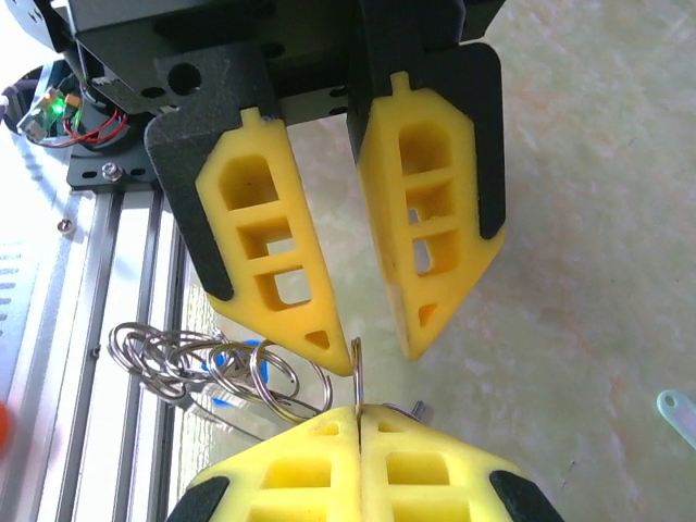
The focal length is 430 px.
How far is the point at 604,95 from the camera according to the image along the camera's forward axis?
37.4 cm

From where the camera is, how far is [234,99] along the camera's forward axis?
8.3cm

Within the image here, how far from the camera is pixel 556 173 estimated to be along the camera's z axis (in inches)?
13.21

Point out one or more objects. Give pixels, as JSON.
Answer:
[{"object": "keyring", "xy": [357, 370]}]

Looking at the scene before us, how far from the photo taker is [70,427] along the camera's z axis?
246mm

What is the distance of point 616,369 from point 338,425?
258 mm

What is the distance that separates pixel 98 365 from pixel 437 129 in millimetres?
264

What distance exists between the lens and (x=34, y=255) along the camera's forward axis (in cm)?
29.1

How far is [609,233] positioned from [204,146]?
1.046 ft

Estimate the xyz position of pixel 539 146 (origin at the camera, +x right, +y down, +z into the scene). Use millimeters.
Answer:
(156, -95, 347)

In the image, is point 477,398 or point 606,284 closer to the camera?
point 477,398

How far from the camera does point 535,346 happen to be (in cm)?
27.4

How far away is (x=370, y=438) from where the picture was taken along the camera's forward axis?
0.245 feet

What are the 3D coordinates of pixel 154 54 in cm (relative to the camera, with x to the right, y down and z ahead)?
(-4.0, -4.2, 8.6)

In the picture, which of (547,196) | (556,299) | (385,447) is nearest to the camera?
(385,447)

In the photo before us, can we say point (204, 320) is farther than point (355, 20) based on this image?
Yes

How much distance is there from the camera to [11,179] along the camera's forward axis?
0.316 m

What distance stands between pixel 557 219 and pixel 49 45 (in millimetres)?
366
